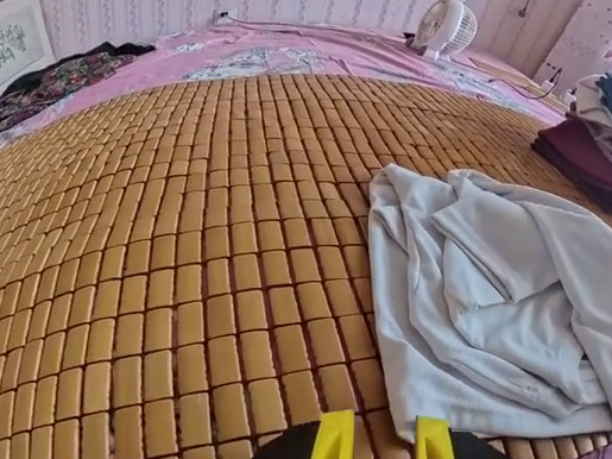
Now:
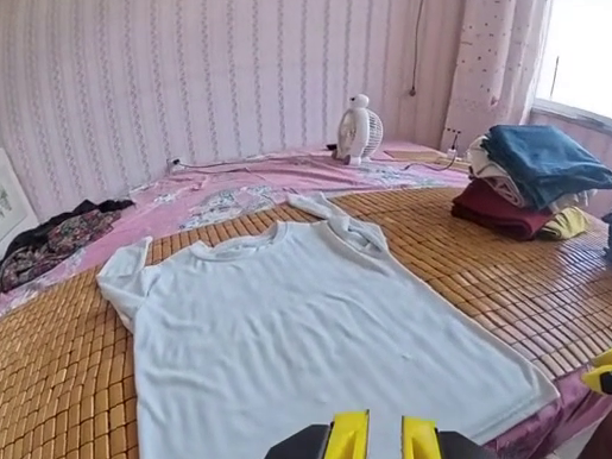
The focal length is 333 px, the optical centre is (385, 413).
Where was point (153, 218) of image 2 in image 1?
[163, 65]
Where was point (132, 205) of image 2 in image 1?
[152, 50]
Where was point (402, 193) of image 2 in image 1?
[476, 102]
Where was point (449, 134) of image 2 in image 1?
[548, 69]
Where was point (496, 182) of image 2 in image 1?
[600, 131]
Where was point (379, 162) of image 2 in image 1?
[459, 65]
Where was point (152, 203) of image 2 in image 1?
[172, 51]
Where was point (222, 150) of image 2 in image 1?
[281, 11]
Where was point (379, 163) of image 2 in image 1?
[459, 66]
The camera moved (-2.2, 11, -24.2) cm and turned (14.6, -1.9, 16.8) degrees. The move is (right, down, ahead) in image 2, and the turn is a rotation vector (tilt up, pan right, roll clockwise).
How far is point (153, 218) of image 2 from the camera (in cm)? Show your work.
In image 1: (163, 65)
Lens distortion: too large to triangulate
Depth by eye ≈ 113.5 cm
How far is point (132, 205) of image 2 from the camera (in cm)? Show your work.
In image 1: (152, 50)
Lens distortion: too large to triangulate
Depth by eye ≈ 130.0 cm
